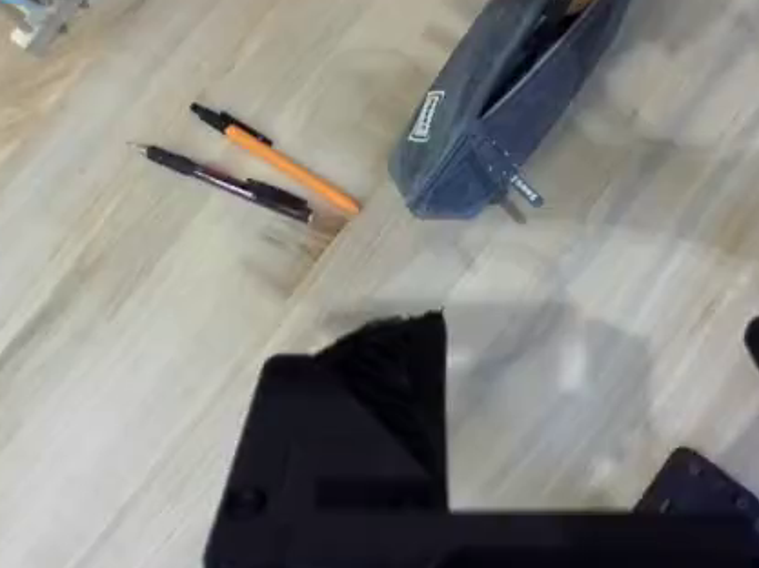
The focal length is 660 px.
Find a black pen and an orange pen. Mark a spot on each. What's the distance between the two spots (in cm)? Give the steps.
Black pen: pixel (268, 197), depth ≈ 48.1 cm
Orange pen: pixel (244, 137), depth ≈ 48.3 cm
Gap in the image plane ≈ 4.7 cm
Depth gap = 48.3 - 48.1 = 0.2 cm
Total distance = √(gap in the image plane² + depth gap²) = √(4.7² + 0.2²) = 4.7 cm
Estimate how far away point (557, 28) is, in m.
0.469
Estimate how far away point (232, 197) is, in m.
0.486
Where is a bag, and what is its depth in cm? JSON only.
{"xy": [528, 53], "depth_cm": 43.8}
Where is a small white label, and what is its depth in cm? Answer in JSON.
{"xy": [435, 97], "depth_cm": 44.0}
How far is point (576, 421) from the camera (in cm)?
47.4
